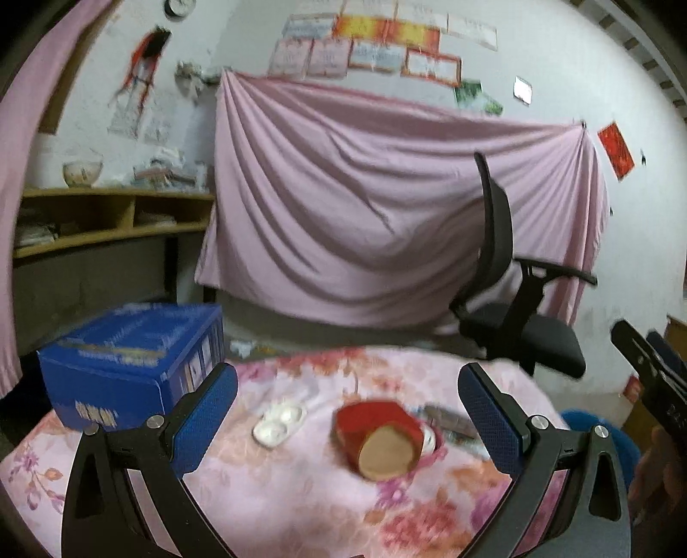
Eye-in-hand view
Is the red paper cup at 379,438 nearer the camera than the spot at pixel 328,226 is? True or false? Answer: true
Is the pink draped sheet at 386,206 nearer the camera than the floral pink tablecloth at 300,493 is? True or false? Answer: false
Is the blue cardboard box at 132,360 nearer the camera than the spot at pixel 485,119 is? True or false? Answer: true
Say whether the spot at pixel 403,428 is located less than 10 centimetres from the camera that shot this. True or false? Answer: false
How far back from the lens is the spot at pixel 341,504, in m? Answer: roughly 0.14 metres
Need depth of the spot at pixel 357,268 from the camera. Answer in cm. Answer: roughly 107 centimetres
